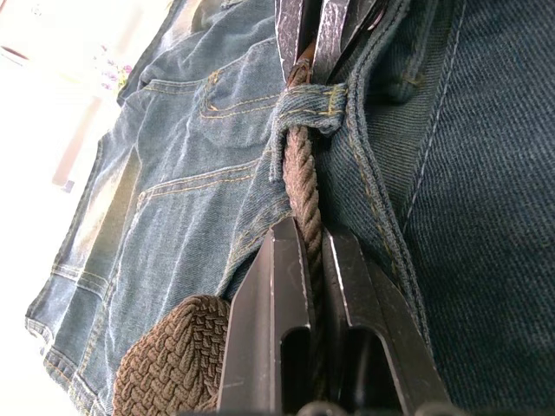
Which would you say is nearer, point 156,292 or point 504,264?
point 504,264

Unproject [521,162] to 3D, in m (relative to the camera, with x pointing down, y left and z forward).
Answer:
(-0.010, -0.058, 0.080)

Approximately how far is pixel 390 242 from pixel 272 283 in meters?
0.037

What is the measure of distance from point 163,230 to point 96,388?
0.353ft

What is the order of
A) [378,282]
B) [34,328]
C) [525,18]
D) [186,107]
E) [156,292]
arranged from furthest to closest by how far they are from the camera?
[34,328] > [186,107] > [156,292] > [525,18] > [378,282]

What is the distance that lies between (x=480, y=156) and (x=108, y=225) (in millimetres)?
295

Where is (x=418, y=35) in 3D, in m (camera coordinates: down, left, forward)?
(-0.053, -0.044, 0.104)

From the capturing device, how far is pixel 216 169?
0.647 feet

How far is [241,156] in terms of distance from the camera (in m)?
0.182

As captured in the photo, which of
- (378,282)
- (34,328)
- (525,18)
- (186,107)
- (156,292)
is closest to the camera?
(378,282)

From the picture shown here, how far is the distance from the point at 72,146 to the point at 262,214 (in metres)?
0.694

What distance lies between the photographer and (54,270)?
395 millimetres

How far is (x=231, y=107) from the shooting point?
0.201 metres

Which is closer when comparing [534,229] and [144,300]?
[534,229]

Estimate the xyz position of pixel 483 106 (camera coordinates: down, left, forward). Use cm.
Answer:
(-2.7, -5.6, 9.1)

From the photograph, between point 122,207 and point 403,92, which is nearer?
point 403,92

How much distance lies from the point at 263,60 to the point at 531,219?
156mm

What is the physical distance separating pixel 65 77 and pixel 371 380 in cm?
51.4

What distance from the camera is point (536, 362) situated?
0.069m

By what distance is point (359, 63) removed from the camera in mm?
97

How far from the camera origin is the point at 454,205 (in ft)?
0.286

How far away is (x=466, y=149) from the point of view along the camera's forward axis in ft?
0.295

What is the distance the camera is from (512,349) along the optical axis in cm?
7.2
